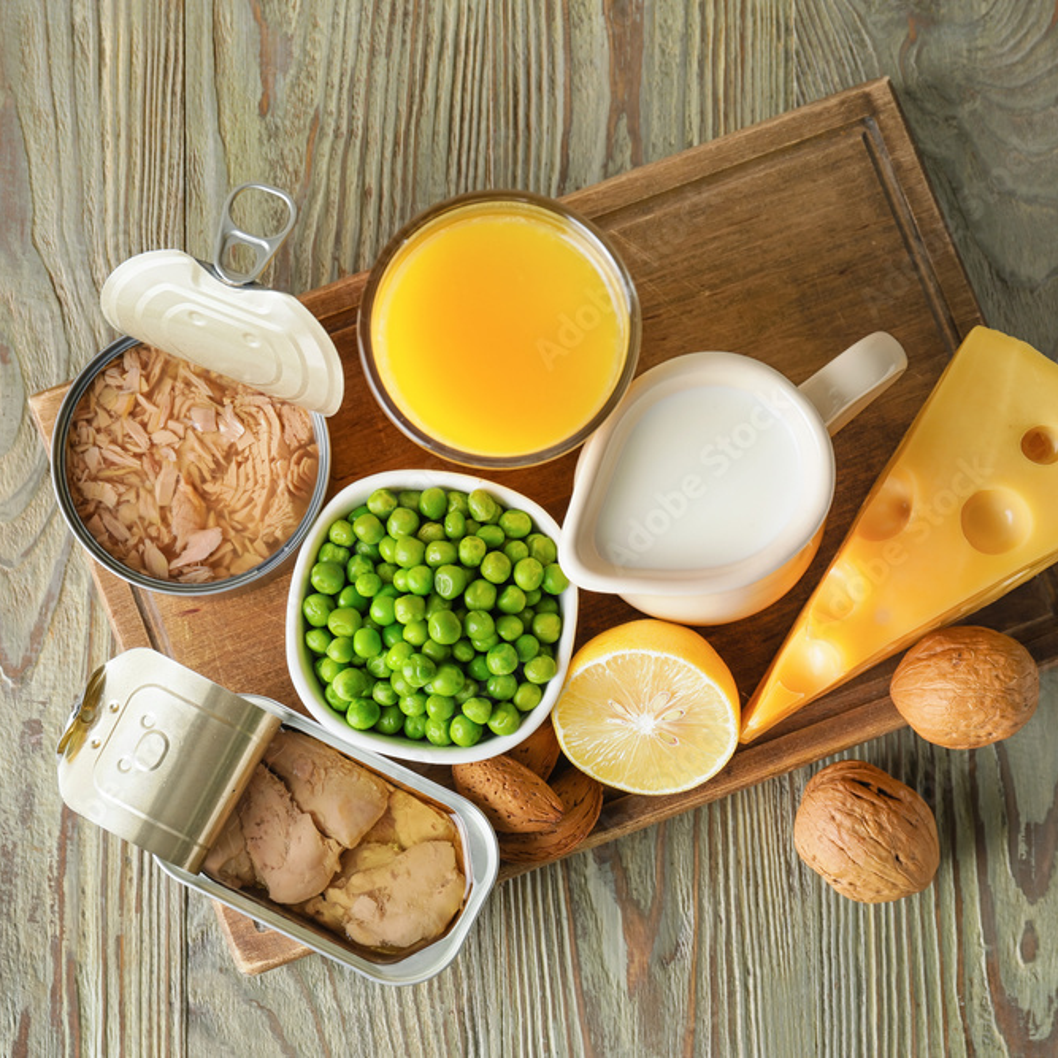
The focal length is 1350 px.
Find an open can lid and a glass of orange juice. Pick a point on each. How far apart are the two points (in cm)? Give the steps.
Open can lid: pixel (230, 314), depth: about 40.6 cm
Glass of orange juice: pixel (498, 329), depth: about 38.4 cm
Offset in the image plane: about 8.1 cm
Depth offset = 40.6 - 38.4 = 2.2 cm
Total distance = sqrt(offset in the image plane^2 + depth offset^2) = sqrt(8.1^2 + 2.2^2) = 8.4 cm
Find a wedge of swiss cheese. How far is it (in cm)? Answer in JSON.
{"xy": [958, 517], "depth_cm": 41.1}
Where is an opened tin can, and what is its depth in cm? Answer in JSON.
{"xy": [200, 779], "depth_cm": 39.1}
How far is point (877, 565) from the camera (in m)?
0.414
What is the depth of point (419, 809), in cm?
42.4
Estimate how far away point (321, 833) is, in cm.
41.3
